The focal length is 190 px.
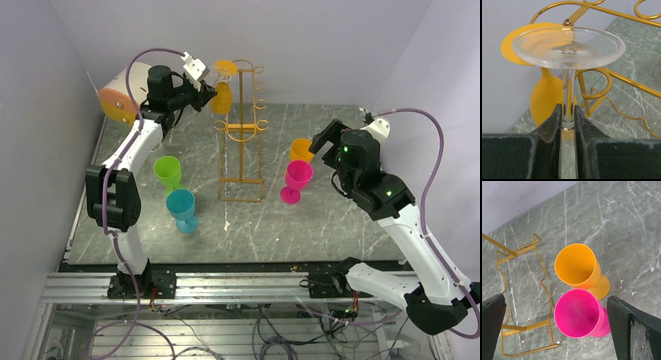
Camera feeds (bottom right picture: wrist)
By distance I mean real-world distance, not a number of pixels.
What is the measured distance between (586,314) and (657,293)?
0.18m

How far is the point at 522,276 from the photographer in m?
0.59

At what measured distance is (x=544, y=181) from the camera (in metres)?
0.61

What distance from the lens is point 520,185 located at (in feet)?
1.96

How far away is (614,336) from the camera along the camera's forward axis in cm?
13.0

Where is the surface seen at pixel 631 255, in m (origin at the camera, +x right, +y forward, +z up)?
(0.155, 0.489, 0.038)

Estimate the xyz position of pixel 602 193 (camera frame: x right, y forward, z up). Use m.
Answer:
(0.097, 0.592, 0.244)

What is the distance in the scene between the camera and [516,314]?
0.55 metres

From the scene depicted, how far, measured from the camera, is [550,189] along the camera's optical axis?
0.64 metres

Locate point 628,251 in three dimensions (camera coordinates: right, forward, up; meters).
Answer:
(0.149, 0.496, 0.051)

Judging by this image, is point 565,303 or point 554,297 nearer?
point 565,303

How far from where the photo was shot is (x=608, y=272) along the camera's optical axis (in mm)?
495

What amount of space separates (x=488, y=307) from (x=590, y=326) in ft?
1.09

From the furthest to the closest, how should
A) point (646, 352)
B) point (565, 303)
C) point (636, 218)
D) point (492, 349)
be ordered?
1. point (636, 218)
2. point (565, 303)
3. point (492, 349)
4. point (646, 352)

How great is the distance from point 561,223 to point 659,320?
1.813 feet

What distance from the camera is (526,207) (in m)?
0.68

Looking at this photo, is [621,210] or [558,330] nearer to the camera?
[558,330]

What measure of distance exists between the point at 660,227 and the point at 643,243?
5.7cm

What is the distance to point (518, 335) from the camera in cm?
52.5

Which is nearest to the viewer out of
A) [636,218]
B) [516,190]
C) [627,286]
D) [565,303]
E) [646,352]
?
[646,352]

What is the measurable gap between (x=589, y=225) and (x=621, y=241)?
11.2cm

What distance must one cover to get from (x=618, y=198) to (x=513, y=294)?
43.9 cm

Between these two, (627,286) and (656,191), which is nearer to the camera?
(627,286)
